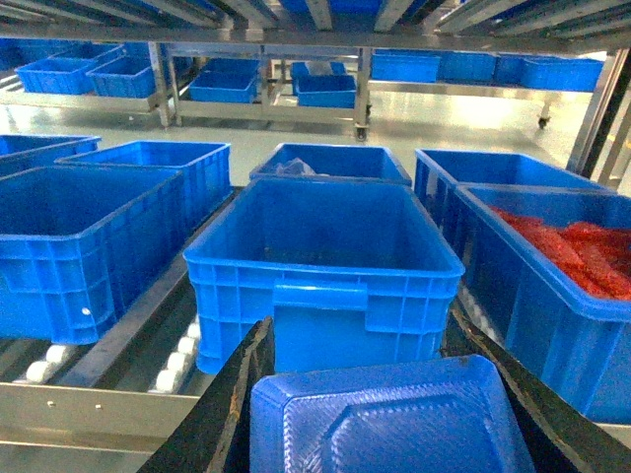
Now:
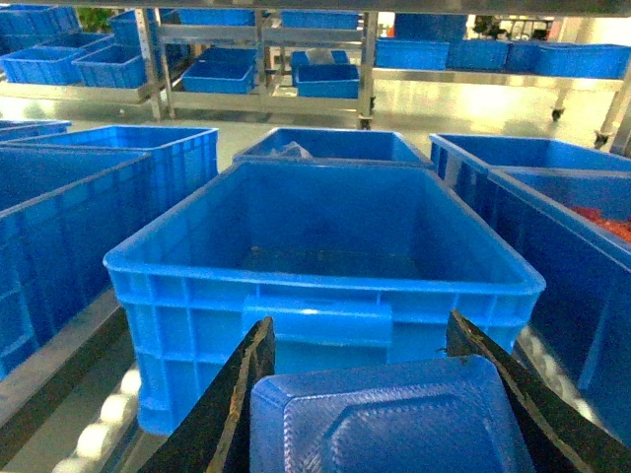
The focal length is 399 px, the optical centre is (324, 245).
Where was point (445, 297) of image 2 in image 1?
[400, 279]
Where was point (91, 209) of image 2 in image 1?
[145, 218]
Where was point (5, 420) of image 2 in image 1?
[109, 364]
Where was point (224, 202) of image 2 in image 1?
[246, 213]
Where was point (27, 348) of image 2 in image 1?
[109, 320]
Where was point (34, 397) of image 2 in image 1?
[122, 351]
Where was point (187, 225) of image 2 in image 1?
[225, 231]
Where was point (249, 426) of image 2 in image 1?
on the gripper
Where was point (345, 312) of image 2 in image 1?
[338, 288]
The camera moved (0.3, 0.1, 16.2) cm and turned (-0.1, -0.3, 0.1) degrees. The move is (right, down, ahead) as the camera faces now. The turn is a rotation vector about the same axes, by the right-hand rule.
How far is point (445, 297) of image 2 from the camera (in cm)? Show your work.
Match in image 1: (400, 279)
Lens distortion: small
With the camera's turn undone = (400, 279) rotated by (0.1, 0.3, -0.1) degrees = (402, 278)
Disparity in x = 402 - 445 = -43 px
Pixels from centre = 402 - 324 = 78 px
Depth = (focal length × move right - pixels from centre × move ahead) / disparity = (399 × 0.3 - 78 × 16.2) / (-43) = (119.7 - 1263.6) / (-43) = -1143.9 / (-43) = 26.6 cm
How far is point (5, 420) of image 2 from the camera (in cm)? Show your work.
Match in image 1: (109, 364)
Lens distortion: small
With the camera's turn undone = (109, 364) rotated by (0.1, 0.3, -0.1) degrees = (112, 363)
Disparity in x = 112 - 5 = 107 px
Pixels from centre = 112 - 324 = -212 px
Depth = (focal length × move right - pixels from centre × move ahead) / disparity = (399 × 0.3 - (-212) × 16.2) / 107 = (119.7 - (-3434.4)) / 107 = 3554.1 / 107 = 33.2 cm
